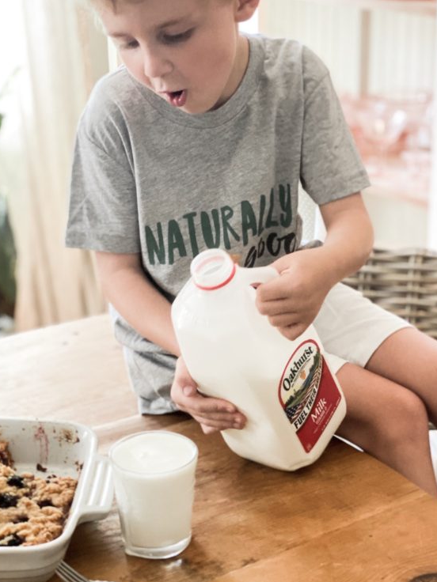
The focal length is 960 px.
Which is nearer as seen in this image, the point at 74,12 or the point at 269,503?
the point at 269,503

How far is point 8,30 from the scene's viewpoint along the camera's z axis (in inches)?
102

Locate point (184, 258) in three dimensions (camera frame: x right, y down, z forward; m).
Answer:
(-0.04, -0.04, 1.25)

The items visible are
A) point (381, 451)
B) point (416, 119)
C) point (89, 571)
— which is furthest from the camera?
point (416, 119)

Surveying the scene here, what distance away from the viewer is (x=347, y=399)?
3.71ft

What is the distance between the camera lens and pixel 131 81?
1.24 meters

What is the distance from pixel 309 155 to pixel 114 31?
0.35 metres

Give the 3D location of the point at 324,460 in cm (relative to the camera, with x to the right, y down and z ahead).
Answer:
(11, 18, 103)

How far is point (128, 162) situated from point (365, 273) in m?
0.52

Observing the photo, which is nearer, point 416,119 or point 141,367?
point 141,367

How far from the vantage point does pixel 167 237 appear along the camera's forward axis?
4.08 feet

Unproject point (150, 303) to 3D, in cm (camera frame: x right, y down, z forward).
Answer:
(-9, 2, 123)

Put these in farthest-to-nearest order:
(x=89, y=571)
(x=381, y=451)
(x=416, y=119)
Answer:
(x=416, y=119)
(x=381, y=451)
(x=89, y=571)

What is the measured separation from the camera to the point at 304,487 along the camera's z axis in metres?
0.98

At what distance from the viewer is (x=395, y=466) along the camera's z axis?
1096mm

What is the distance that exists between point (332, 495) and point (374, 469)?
69 millimetres

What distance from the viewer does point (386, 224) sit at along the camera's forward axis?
292 centimetres

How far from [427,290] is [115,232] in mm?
569

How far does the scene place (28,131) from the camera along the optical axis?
2.60m

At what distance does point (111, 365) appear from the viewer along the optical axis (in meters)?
1.43

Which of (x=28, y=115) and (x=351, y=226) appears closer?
(x=351, y=226)

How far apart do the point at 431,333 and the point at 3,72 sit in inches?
61.8

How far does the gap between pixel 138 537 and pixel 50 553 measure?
0.33 ft
